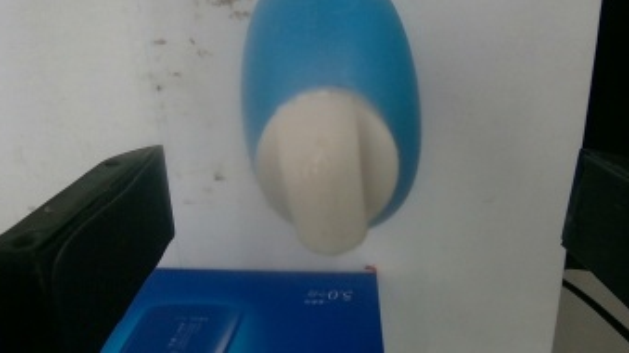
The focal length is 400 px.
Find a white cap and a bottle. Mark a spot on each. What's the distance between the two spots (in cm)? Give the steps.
White cap: pixel (325, 153), depth ≈ 8.3 cm
Bottle: pixel (331, 104), depth ≈ 8.8 cm
Gap across the image ≈ 1.0 cm
Depth gap = 8.8 - 8.3 = 0.5 cm
Distance = sqrt(gap across the image^2 + depth gap^2) = sqrt(1.0^2 + 0.5^2) = 1.1 cm
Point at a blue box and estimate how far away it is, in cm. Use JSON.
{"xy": [203, 311], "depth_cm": 27.1}
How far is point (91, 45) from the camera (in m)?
0.278
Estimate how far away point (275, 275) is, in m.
0.308
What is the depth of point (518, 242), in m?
0.299
